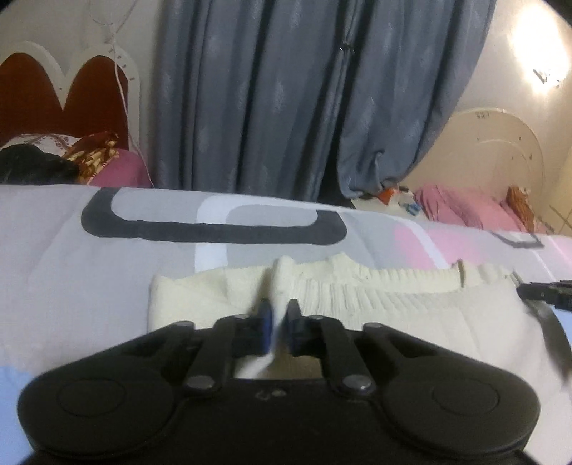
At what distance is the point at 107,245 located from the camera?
16.2 cm

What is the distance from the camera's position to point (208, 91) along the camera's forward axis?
0.83 m

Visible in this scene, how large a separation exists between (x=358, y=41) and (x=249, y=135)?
1.977 feet

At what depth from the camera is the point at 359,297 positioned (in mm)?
167

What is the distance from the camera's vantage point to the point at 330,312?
0.511 feet

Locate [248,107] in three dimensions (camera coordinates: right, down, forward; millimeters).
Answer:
(-115, -527, 921)

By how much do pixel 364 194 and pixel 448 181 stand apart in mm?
604

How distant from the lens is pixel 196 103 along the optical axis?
0.85 metres

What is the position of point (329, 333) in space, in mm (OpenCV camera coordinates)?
(18, 32, 93)

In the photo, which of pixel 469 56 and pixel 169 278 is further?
pixel 469 56

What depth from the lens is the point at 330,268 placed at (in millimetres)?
191

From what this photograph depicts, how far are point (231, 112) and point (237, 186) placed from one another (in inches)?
13.02

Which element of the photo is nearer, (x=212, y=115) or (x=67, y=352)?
(x=67, y=352)

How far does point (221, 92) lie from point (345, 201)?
69.5 centimetres

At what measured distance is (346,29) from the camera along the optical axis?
2.508 feet

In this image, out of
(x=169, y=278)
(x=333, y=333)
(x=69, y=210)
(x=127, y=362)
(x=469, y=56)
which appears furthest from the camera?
(x=469, y=56)

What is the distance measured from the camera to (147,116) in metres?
0.90
